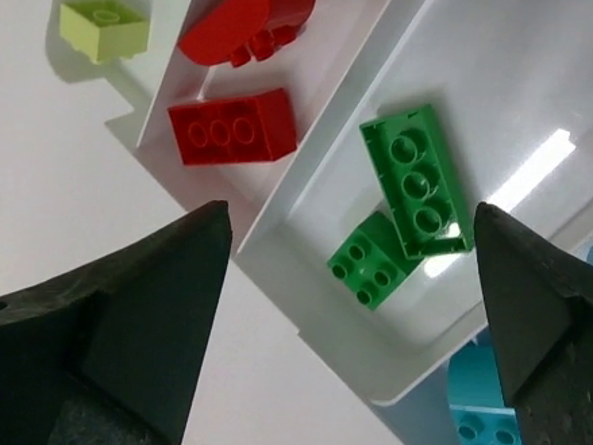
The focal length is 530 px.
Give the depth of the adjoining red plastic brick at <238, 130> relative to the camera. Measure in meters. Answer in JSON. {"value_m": 0.253}
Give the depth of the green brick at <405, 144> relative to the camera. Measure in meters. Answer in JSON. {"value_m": 0.224}
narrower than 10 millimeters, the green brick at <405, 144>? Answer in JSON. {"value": false}
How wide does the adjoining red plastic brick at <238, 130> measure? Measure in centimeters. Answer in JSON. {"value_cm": 3.1}
